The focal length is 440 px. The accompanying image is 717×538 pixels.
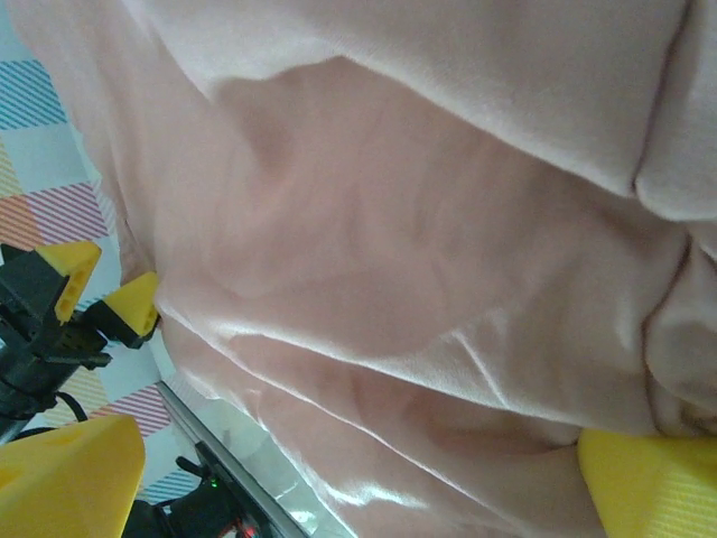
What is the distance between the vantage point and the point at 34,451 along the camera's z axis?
2.94 inches

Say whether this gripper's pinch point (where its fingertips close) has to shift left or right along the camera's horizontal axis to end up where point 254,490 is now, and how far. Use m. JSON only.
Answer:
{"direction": "left", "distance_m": 0.099}

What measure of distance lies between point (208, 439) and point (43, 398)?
0.716 ft

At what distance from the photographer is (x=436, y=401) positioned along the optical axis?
129mm

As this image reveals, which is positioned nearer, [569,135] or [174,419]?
[569,135]

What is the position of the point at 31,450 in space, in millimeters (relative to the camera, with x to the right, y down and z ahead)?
(-56, 31, 75)

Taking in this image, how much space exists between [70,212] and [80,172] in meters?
0.063

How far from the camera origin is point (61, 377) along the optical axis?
368mm

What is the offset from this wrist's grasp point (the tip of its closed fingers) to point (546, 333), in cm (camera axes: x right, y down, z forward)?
(3.9, -2.2, 0.0)

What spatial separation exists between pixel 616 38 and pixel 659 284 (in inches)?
1.70

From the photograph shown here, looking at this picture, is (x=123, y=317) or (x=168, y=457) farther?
(x=168, y=457)

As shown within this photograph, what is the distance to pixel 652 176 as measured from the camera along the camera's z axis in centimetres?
7.0

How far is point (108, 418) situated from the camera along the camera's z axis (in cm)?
8.6

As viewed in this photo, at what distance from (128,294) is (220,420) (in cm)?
16.0

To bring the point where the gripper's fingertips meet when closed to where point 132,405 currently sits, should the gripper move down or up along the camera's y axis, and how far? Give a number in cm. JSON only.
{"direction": "down", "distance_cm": 19.3}

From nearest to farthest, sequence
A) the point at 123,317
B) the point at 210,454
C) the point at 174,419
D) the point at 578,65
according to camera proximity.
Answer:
1. the point at 578,65
2. the point at 123,317
3. the point at 210,454
4. the point at 174,419

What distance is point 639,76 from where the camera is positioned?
0.069 meters

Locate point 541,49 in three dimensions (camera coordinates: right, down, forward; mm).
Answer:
(32, -37, 74)

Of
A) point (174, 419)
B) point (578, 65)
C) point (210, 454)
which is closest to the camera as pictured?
point (578, 65)

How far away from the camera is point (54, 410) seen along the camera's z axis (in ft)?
2.218

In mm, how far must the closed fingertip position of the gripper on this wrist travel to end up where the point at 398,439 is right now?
41

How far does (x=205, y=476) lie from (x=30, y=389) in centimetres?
26.8

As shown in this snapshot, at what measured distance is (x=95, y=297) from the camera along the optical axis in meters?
0.691

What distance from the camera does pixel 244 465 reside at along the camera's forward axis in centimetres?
43.7

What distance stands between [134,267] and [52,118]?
340 millimetres

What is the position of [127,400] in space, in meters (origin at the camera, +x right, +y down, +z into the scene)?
(-0.381, 0.219, 0.736)

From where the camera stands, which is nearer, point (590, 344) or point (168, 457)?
point (590, 344)
